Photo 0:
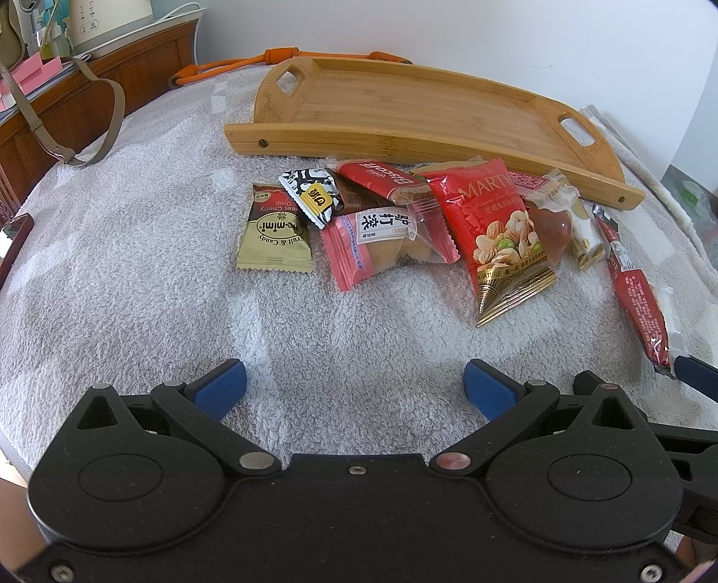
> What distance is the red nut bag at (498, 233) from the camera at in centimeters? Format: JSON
{"answer_cm": 15.5}
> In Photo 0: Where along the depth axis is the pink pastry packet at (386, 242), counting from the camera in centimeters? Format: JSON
{"answer_cm": 16.8}
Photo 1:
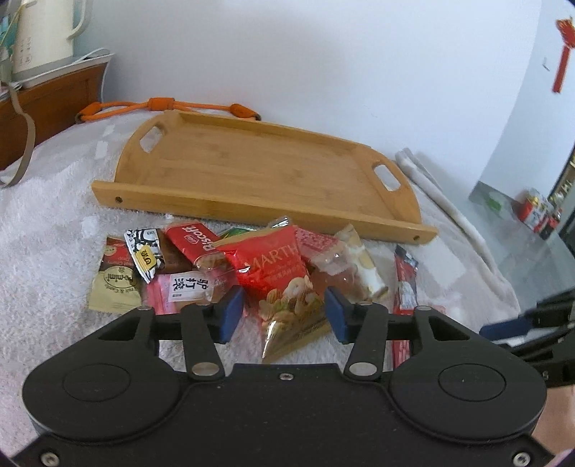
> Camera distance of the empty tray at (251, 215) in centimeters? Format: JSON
{"answer_cm": 24.6}
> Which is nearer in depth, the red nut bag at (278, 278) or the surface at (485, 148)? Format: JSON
{"answer": "red nut bag at (278, 278)"}
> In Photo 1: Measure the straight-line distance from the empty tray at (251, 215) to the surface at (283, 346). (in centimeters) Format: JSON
{"answer_cm": 12.4}
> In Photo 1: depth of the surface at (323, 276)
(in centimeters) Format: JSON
{"answer_cm": 18.8}
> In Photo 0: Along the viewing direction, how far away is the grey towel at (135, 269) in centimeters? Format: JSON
{"answer_cm": 18.0}
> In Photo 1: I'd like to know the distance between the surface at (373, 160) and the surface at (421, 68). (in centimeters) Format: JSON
{"answer_cm": 29.1}
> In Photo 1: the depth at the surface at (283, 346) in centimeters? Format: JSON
{"answer_cm": 16.7}
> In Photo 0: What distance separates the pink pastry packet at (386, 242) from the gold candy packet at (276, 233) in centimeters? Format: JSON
{"answer_cm": 6.4}
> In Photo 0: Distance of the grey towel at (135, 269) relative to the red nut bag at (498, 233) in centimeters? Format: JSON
{"answer_cm": 21.4}
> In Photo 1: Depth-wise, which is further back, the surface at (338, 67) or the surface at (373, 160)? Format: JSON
{"answer": "surface at (338, 67)"}
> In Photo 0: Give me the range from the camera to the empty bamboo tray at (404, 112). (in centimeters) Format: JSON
{"answer_cm": 29.7}
